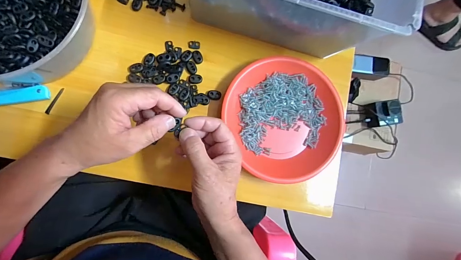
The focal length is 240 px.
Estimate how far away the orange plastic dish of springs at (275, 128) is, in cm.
38.1
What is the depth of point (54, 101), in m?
0.360
